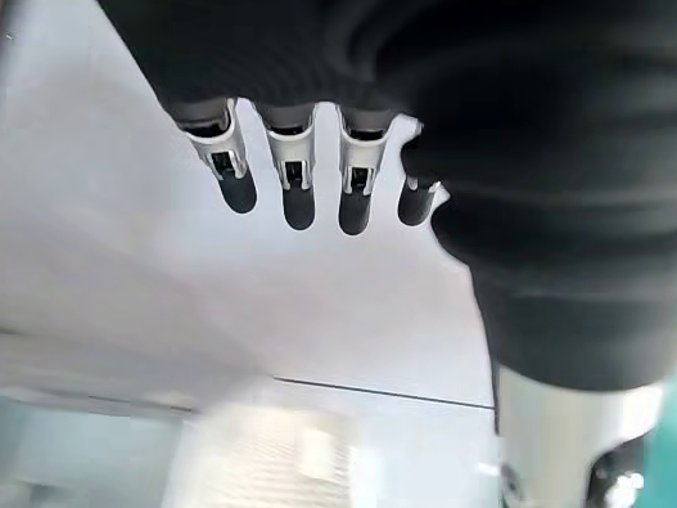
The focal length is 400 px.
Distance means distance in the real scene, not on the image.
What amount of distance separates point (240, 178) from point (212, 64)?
0.329 ft

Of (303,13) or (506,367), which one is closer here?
(303,13)

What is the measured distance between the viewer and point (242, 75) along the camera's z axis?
8.0cm

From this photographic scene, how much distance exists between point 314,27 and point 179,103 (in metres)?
0.04

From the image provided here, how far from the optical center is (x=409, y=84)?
67mm

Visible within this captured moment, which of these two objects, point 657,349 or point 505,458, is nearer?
point 657,349

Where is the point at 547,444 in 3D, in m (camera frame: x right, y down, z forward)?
(0.050, 0.045, 0.090)

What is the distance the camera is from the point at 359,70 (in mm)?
74

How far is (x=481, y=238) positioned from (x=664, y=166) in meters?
0.03

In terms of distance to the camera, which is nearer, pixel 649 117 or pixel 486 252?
pixel 649 117

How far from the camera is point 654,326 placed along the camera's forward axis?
0.211 feet

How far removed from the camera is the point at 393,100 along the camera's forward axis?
0.248ft

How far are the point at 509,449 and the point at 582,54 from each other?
9.3 cm

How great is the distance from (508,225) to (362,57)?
0.121ft

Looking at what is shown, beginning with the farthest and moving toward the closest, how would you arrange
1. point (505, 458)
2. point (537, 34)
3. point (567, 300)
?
point (505, 458) > point (567, 300) > point (537, 34)

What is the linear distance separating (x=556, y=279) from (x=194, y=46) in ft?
0.24

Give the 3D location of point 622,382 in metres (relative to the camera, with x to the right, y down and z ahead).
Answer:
(0.053, 0.024, 0.072)

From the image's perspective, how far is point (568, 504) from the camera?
0.10m

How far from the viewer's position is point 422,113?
7.1 centimetres

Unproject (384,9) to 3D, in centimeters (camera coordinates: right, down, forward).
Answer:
(0.6, -3.2, 5.8)

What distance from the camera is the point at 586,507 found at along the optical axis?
0.357 feet

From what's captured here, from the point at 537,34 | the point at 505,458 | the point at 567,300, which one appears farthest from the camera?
the point at 505,458

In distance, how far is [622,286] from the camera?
2.38 inches
